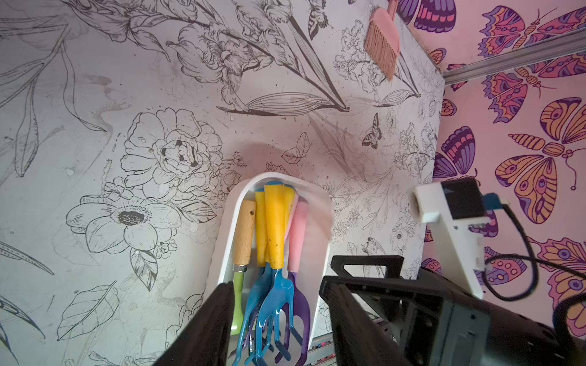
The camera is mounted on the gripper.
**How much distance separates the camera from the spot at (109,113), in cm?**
The depth is 21.0cm.

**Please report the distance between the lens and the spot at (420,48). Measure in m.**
Maybe 0.570m.

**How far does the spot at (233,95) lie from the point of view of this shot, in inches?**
Depth: 11.0in.

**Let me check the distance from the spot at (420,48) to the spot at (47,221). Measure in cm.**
My estimate is 80.5cm.

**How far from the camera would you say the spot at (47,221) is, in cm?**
It's 18.9cm away.

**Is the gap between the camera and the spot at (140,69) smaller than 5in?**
no

